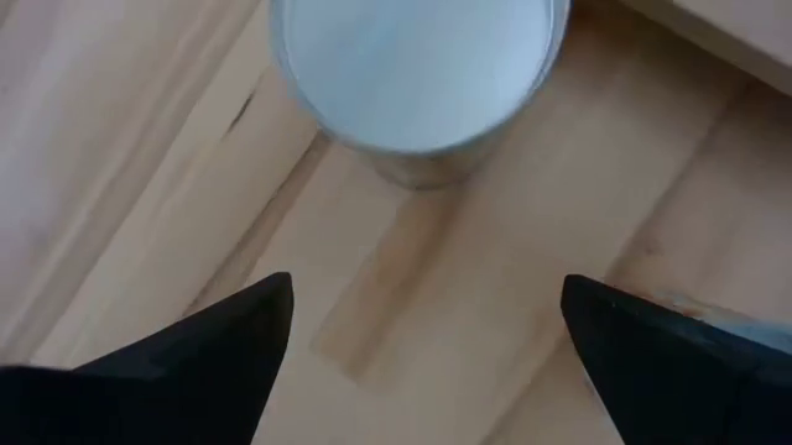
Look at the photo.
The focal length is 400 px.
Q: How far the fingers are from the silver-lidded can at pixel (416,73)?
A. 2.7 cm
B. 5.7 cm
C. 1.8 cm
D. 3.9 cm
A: B. 5.7 cm
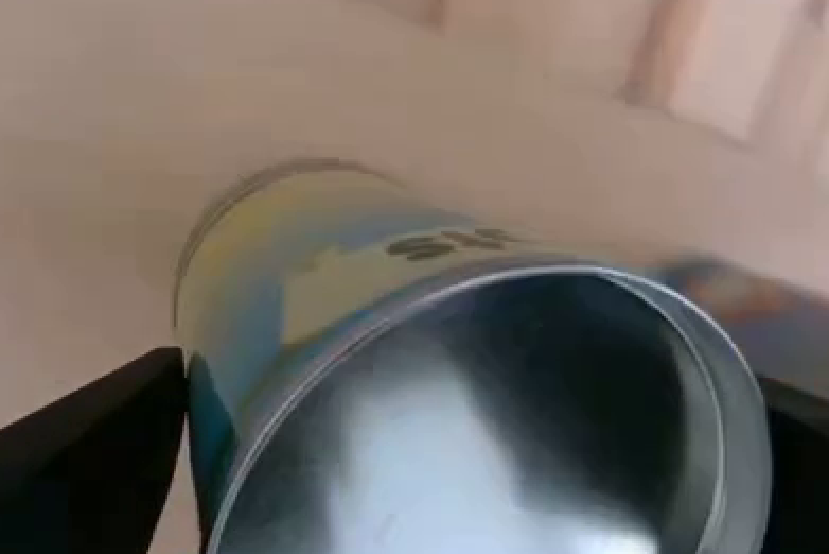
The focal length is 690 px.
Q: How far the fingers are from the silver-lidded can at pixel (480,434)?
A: 2.3 cm.
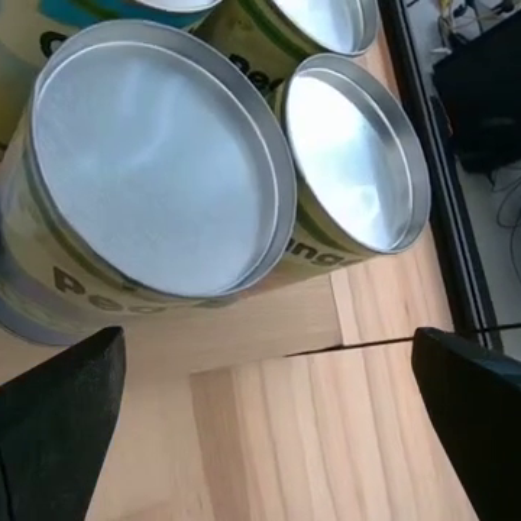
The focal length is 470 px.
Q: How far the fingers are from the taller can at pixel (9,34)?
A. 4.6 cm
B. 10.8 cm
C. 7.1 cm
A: B. 10.8 cm
